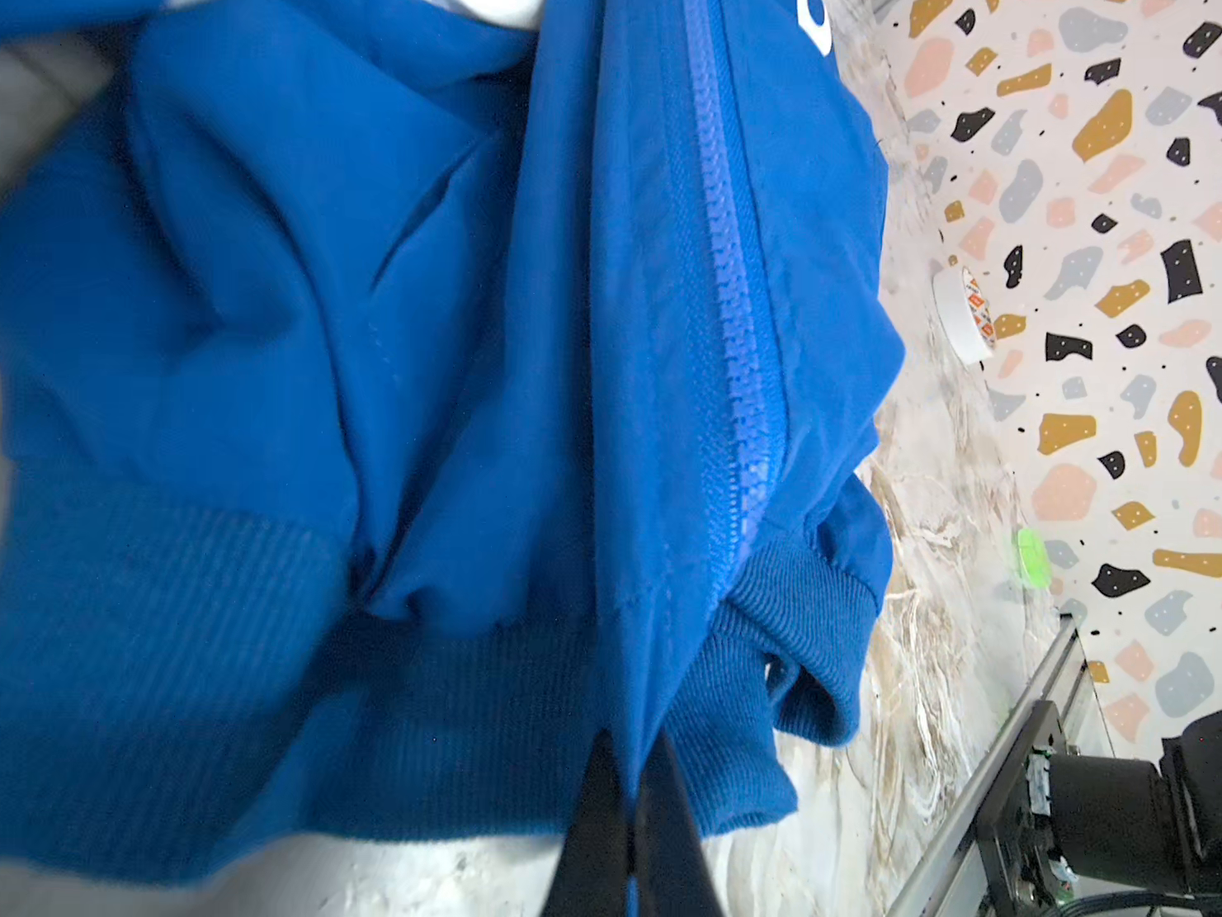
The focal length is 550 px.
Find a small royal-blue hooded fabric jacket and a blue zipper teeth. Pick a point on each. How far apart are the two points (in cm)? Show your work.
Small royal-blue hooded fabric jacket: at (439, 333), depth ≈ 10.8 cm
Blue zipper teeth: at (752, 447), depth ≈ 10.1 cm
Gap in the image plane ≈ 6.3 cm
Depth gap = 10.8 − 10.1 = 0.7 cm
Total distance = √(gap in the image plane² + depth gap²) = √(6.3² + 0.7²) = 6.3 cm
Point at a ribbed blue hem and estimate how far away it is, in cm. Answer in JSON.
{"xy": [191, 712], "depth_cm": 7.9}
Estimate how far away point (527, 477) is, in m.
0.099
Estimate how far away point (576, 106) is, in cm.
12.4
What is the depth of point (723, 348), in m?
0.108
